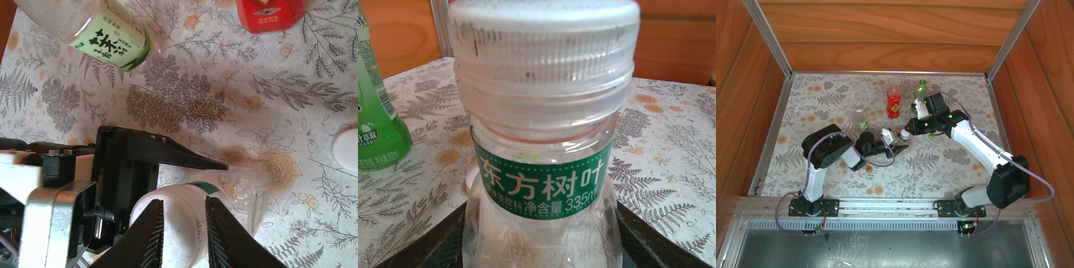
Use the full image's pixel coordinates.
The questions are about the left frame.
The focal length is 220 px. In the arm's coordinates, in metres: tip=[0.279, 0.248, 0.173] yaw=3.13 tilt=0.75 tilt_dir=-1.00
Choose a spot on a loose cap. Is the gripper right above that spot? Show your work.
Loose cap: pixel (345, 146)
Where the gripper would land: (184, 208)
Gap right in the image ≈ 0.088 m
Gap up in the image ≈ 0.033 m
Image right, in the arm's axes = (cos(yaw), sin(yaw)) = (cos(3.13), sin(3.13)) = (-1.000, 0.012)
Image up, in the arm's axes = (-sin(yaw), cos(yaw)) = (-0.012, -1.000)
Move = gap right · image right + gap up · image up = 0.088 · (-1.000, 0.012) + 0.033 · (-0.012, -1.000) = (-0.088, -0.032) m
New position = tip + move = (0.279, 0.248) + (-0.088, -0.032) = (0.191, 0.216) m
Length of the move = √((-0.088)² + (-0.032)²) = 0.094 m
Lined up (within 0.02 m)? 0.094 ≥ 0.02, so no
